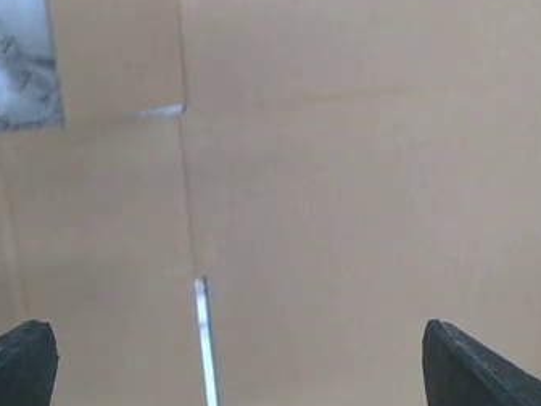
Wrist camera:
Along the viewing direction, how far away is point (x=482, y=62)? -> About 29.4 cm.
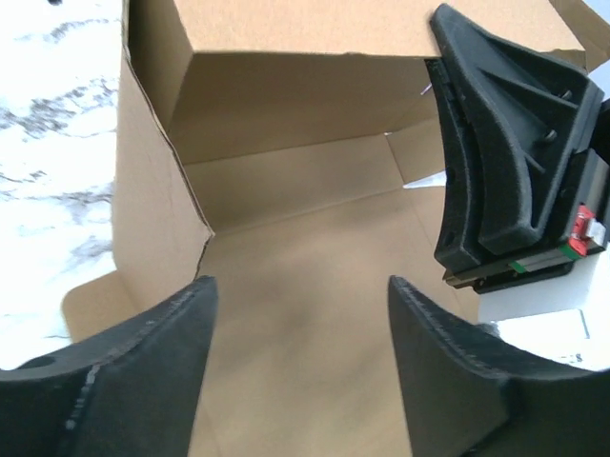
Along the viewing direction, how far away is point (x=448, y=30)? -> About 18.9 cm.
